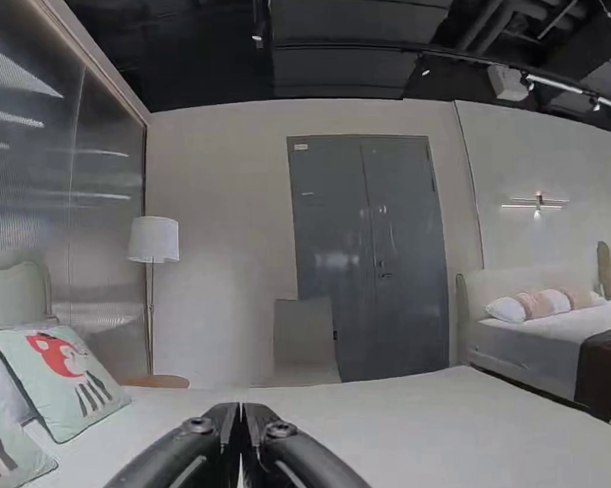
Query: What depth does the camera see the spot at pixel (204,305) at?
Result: 2.78 m
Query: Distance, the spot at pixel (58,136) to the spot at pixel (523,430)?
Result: 2.44 m
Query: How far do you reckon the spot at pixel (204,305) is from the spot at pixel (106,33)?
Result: 3.09 m
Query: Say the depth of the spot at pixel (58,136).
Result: 1.51 m
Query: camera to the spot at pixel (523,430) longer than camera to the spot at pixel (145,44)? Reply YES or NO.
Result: NO
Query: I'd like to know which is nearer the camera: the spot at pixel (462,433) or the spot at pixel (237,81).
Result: the spot at pixel (462,433)
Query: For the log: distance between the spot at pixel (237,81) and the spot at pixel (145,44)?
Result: 1.22 m
